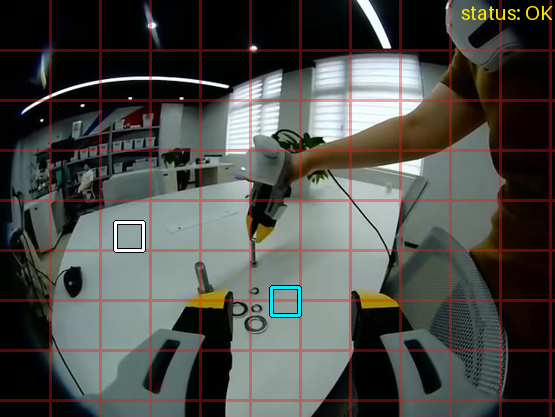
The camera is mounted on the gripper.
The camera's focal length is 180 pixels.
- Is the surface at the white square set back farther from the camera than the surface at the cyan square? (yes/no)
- yes
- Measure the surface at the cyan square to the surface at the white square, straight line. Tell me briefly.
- Best guess: 53 centimeters.
